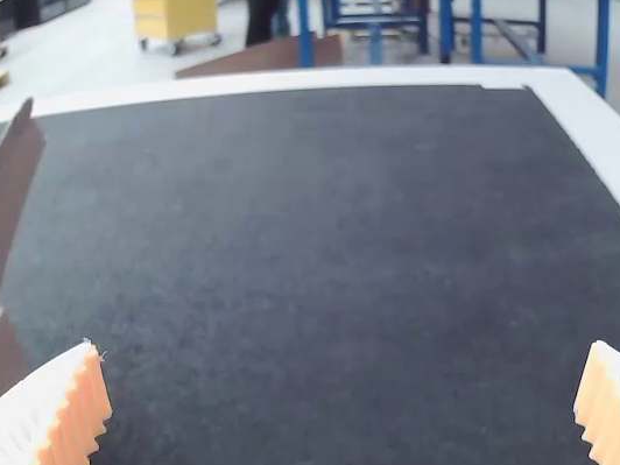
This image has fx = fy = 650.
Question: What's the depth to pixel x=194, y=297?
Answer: Close to 0.483 metres.

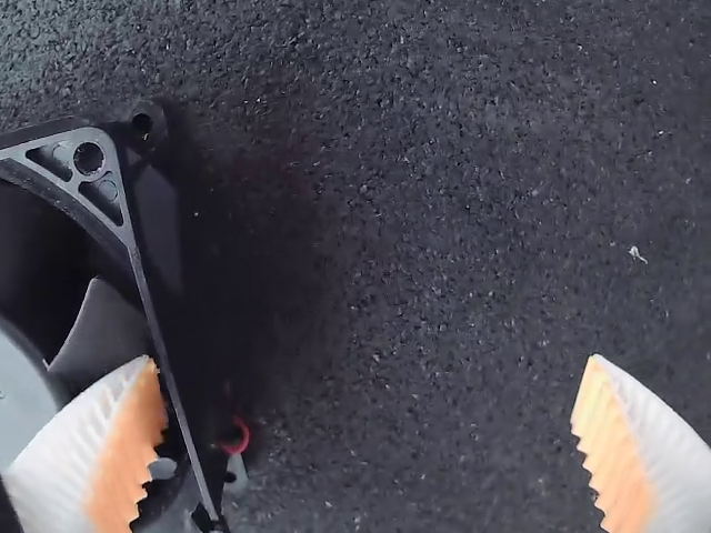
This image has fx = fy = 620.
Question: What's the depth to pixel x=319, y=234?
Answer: Close to 0.117 metres.

